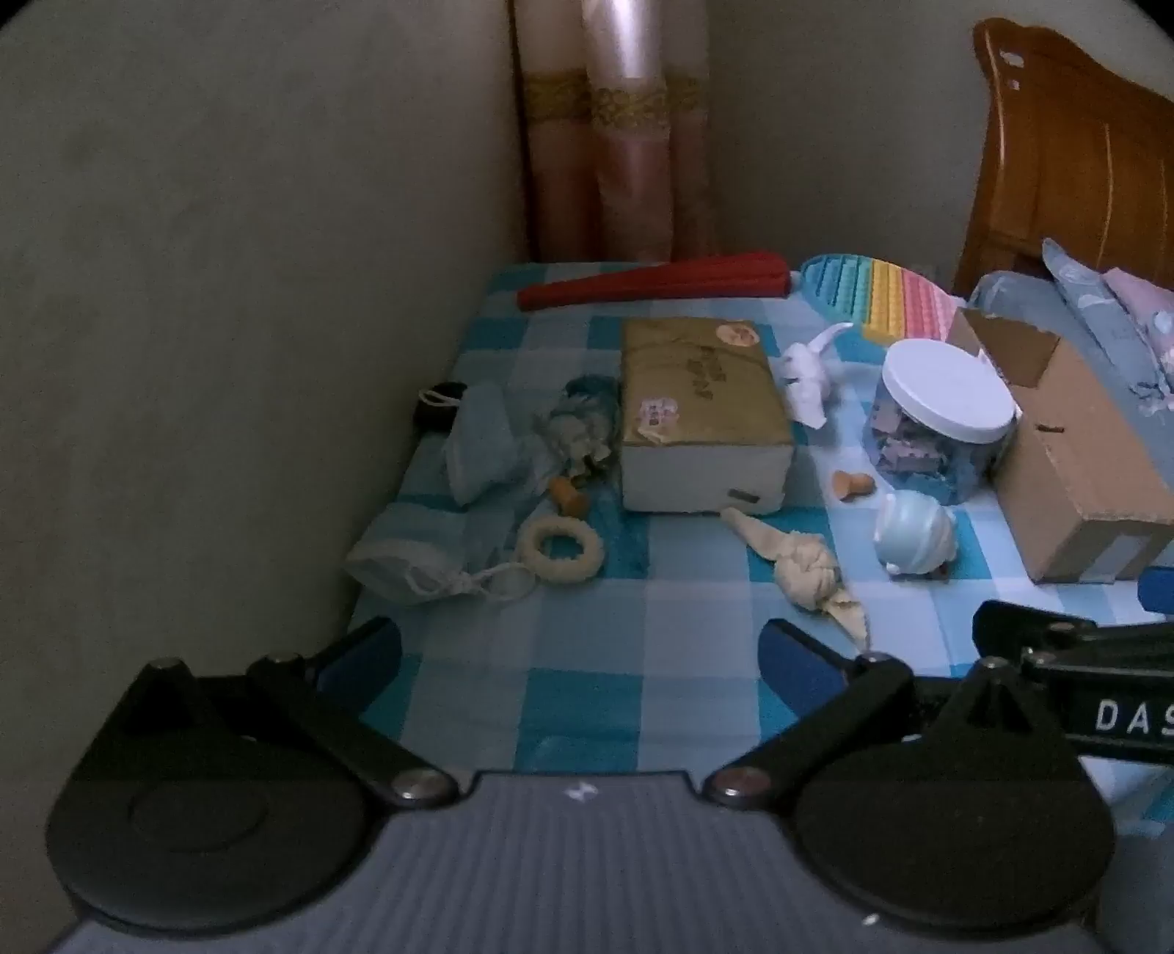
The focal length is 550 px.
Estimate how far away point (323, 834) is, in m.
0.045
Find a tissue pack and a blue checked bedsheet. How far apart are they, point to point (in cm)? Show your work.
Tissue pack: at (706, 442), depth ≈ 27.3 cm
Blue checked bedsheet: at (613, 674), depth ≈ 25.0 cm
Offset in the image plane ≈ 12.2 cm
Depth offset = 27.3 - 25.0 = 2.3 cm
Distance = sqrt(offset in the image plane^2 + depth offset^2) = sqrt(12.2^2 + 2.3^2) = 12.4 cm
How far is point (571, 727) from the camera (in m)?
0.232
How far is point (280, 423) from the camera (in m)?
0.224
